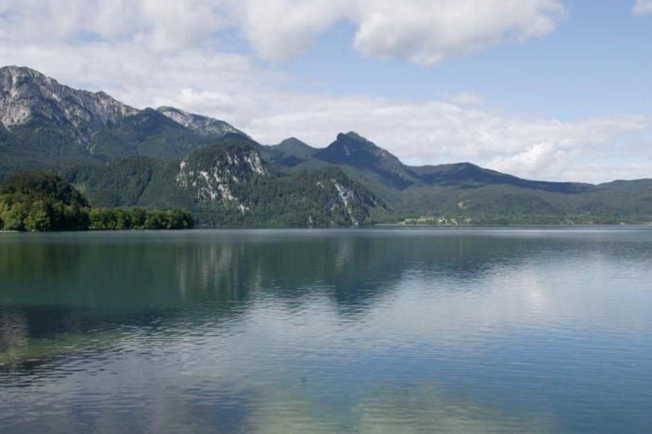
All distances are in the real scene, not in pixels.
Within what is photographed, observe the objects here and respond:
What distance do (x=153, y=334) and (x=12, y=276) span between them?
4455 cm

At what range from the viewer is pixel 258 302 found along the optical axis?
5664cm

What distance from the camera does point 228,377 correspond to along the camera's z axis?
3032 centimetres

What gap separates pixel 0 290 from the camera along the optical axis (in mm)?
61816

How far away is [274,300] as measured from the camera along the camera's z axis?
58.0 m

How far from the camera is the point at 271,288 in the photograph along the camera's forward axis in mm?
68021

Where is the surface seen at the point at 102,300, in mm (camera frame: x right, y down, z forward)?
(-20413, 7605, 56451)

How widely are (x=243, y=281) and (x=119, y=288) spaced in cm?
1524

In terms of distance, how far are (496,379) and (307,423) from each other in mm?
11334

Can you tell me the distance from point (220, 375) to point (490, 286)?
44338 mm

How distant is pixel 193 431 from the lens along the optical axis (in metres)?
22.7

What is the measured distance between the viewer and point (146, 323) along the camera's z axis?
4493cm

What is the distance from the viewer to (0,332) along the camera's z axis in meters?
39.7

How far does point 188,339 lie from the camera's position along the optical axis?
39.4 m

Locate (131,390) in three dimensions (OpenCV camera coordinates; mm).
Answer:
(-8606, 7608, 27435)

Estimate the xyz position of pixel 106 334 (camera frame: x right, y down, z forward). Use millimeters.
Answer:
(-14279, 7594, 40385)
